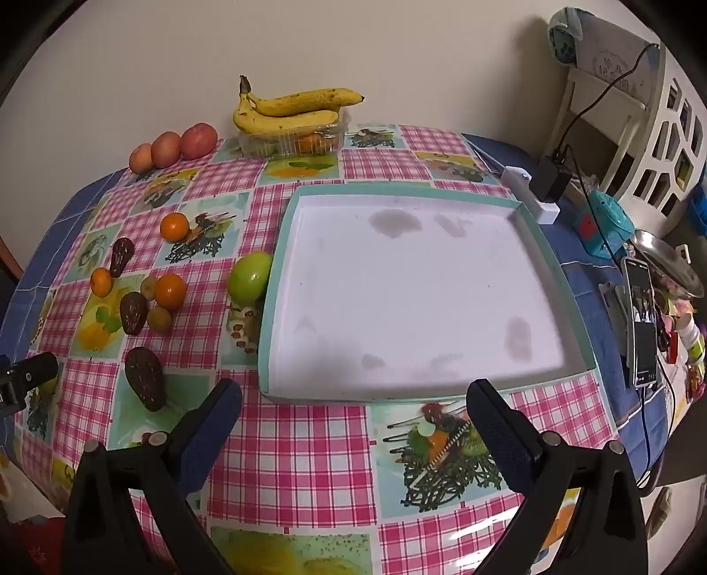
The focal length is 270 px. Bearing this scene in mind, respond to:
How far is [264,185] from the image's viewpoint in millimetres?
331

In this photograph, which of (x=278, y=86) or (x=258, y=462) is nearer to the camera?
(x=258, y=462)

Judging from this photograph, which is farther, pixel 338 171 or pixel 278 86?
pixel 278 86

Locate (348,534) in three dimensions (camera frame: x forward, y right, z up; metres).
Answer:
(0.134, -0.002, -0.155)

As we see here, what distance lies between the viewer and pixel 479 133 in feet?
1.581

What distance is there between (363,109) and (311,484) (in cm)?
59.8

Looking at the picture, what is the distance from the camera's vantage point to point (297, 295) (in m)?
0.241

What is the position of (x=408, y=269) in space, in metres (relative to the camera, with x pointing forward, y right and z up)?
(0.259, 0.055, 0.034)

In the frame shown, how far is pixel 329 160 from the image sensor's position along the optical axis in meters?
0.372

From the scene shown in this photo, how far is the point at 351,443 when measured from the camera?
0.576ft

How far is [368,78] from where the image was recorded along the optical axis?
1.294ft

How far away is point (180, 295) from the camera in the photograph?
224 millimetres

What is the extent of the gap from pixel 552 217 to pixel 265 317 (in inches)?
16.23

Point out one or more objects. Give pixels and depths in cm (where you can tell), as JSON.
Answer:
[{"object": "green apple", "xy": [251, 275], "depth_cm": 21.7}, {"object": "white tray", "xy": [411, 292], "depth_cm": 24.5}, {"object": "steel lid", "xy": [672, 261]}]

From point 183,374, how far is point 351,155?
38.1 cm

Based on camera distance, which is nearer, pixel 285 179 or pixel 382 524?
pixel 382 524

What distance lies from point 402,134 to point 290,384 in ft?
1.584

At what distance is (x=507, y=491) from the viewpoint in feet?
0.479
